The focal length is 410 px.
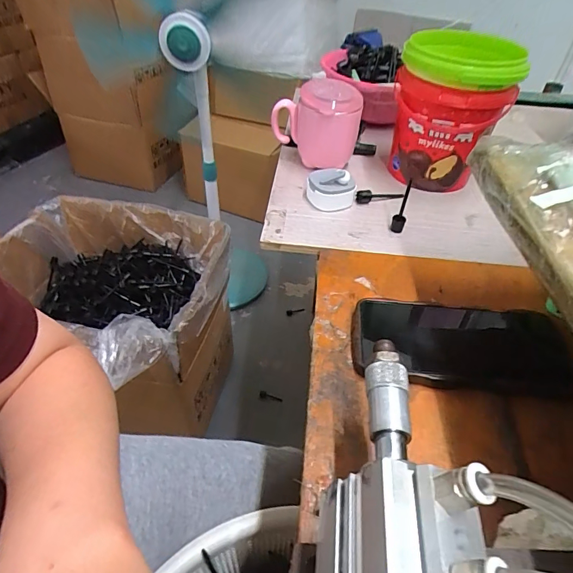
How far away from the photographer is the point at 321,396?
0.300 metres

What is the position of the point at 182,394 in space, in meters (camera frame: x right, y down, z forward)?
(-0.208, 0.218, 0.818)

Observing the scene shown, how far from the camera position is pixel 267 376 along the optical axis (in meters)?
1.157

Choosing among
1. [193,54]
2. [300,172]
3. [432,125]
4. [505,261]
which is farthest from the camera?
[193,54]

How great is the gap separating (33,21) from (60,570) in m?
1.953

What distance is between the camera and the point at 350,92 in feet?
1.647

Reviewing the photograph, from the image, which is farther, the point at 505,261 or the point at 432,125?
the point at 432,125

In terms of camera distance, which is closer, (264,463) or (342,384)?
(342,384)

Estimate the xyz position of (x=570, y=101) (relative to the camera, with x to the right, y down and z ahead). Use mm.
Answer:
(572, -373, 821)

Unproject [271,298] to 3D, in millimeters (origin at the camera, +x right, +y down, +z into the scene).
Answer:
(-52, 39, 1359)

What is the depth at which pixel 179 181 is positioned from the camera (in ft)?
5.835

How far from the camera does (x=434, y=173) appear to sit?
1.634 feet

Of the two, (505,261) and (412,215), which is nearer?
(505,261)

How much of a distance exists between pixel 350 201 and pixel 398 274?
12.6 centimetres

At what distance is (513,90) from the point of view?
1.456 ft

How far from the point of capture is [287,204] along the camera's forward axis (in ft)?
1.605

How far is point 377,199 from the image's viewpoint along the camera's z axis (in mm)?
497

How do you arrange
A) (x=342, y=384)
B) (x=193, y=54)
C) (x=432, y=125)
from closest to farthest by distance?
1. (x=342, y=384)
2. (x=432, y=125)
3. (x=193, y=54)

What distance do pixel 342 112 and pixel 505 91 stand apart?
0.176 metres

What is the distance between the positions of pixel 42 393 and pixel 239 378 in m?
0.932

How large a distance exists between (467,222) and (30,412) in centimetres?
46.0

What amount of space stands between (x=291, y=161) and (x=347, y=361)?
0.335 meters

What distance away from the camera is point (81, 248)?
1.033 m
